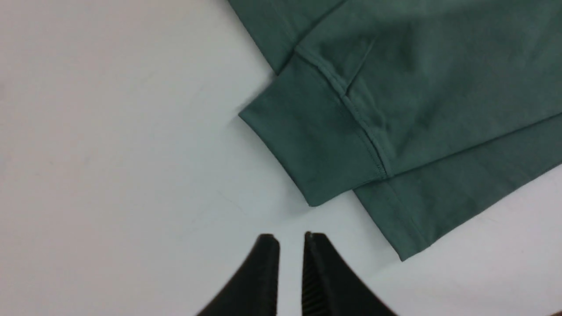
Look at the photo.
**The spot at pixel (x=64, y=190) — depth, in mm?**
Roughly 276 mm

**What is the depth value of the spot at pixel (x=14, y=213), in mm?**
Roughly 283 mm

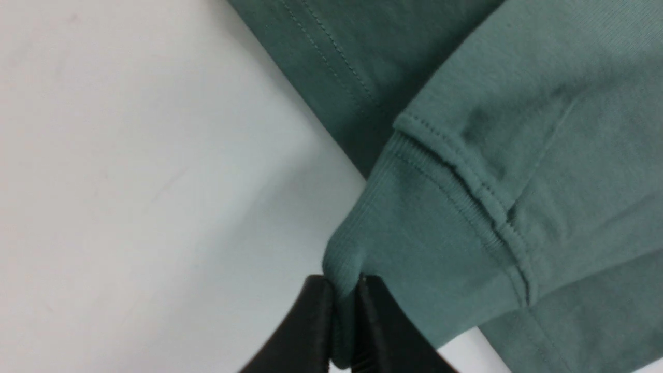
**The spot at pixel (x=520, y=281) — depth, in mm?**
Roughly 175 mm

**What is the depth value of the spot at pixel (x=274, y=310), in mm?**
Roughly 198 mm

